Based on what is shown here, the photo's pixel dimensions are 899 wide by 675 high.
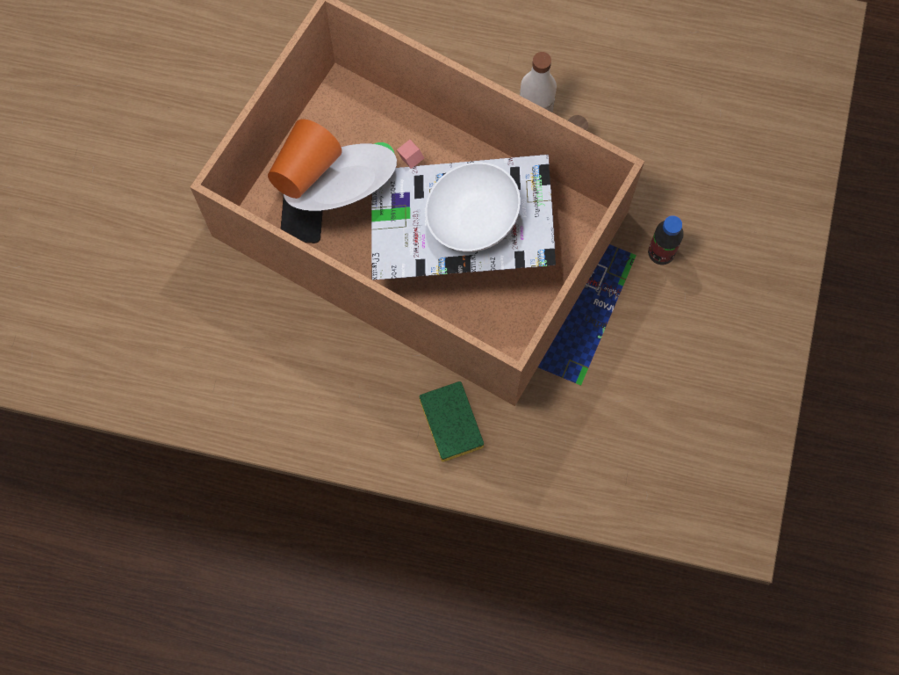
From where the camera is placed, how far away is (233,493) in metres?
3.10

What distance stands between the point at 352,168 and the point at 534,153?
0.31 m

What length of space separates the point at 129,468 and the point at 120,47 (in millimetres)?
970

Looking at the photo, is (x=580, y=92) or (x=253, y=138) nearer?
(x=253, y=138)

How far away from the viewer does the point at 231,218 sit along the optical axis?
2301 mm

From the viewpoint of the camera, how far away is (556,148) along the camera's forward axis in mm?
2389

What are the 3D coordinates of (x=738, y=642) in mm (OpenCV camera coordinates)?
(606, 639, 3006)

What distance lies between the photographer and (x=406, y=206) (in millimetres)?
2372

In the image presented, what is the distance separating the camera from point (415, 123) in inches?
99.83

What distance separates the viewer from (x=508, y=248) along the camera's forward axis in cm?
231.3

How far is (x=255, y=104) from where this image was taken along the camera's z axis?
2312mm

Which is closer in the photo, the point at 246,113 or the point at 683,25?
the point at 246,113

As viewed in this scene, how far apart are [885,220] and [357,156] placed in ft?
4.67

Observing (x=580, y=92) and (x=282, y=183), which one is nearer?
(x=282, y=183)

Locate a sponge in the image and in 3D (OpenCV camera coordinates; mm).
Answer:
(451, 421), at (4, 138, 2356)

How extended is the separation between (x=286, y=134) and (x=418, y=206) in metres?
0.32

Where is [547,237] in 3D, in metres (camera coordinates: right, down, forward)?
(0.158, -0.161, 2.314)

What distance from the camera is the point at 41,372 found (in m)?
2.41

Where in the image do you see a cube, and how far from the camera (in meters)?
(410, 154), 2.381 meters
